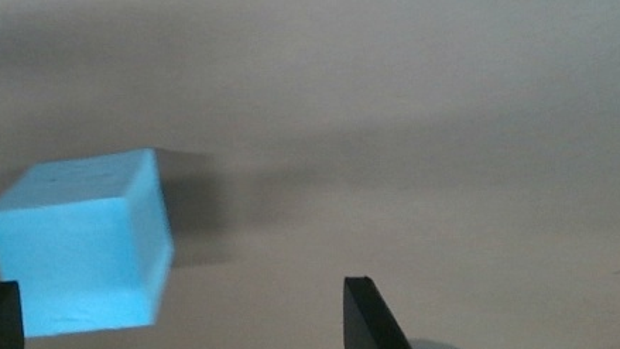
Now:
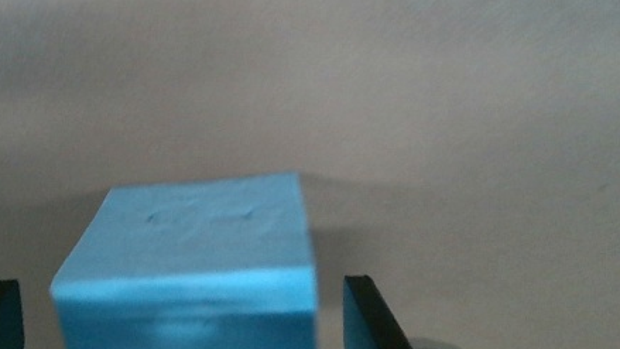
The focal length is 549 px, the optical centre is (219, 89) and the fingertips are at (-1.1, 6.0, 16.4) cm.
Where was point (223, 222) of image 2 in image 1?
[93, 178]
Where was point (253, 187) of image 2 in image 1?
[120, 157]
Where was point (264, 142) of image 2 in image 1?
[130, 129]
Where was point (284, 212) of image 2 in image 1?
[129, 170]
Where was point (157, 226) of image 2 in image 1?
[54, 183]
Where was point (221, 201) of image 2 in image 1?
[97, 167]
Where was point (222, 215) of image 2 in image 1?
[94, 174]
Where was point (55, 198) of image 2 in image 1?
[0, 171]
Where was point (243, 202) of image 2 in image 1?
[109, 166]
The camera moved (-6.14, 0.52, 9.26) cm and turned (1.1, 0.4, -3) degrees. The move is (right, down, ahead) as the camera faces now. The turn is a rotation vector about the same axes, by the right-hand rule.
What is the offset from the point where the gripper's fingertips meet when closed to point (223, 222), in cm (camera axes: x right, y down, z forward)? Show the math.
In image 1: (93, 178)
Lens distortion: small
With the camera's turn undone = (93, 178) rotated by (-1.1, -0.4, 3) degrees = (84, 182)
Parallax in x = 84 − 223 = -139 px
Pixels from centre = 84 − 219 = -135 px
Depth = (focal length × move right − pixels from centre × move ahead) ÷ parallax = (549 × (-6.14) − (-135) × 9.26) ÷ (-139) = (-3370.86 − (-1250.1)) ÷ (-139) = -2120.76 ÷ (-139) = 15.3 cm
Right of the camera = (x − centre x) × depth ÷ focal length = (223 − 219) × 15.3 ÷ 549 = 0.1 cm
Down from the camera = (y − centre y) × depth ÷ focal length = (222 − 89) × 15.3 ÷ 549 = 3.7 cm
Offset = (right, down, depth) − fingertips = (0.1, 3.7, 15.3) − (-1.1, 6.0, 16.4) = (1.2, -2.3, -1.1) cm
Would closing now pinch that exact spot? no
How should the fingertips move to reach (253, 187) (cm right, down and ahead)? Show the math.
In image 1: (120, 157)
Lens distortion: small
With the camera's turn undone = (120, 157) rotated by (-1.1, -0.4, 3) degrees = (112, 162)
Parallax in x = 112 − 253 = -141 px
Pixels from centre = 112 − 219 = -107 px
Depth = (focal length × move right − pixels from centre × move ahead) ÷ parallax = (549 × (-6.14) − (-107) × 9.26) ÷ (-141) = (-3370.86 − (-990.82)) ÷ (-141) = -2380.04 ÷ (-141) = 16.9 cm
Right of the camera = (x − centre x) × depth ÷ focal length = (253 − 219) × 16.9 ÷ 549 = 1.0 cm
Down from the camera = (y − centre y) × depth ÷ focal length = (187 − 89) × 16.9 ÷ 549 = 3.0 cm
Offset = (right, down, depth) − fingertips = (1.0, 3.0, 16.9) − (-1.1, 6.0, 16.4) = (2.1, -3.0, 0.5) cm
Would closing now pinch that exact spot? no
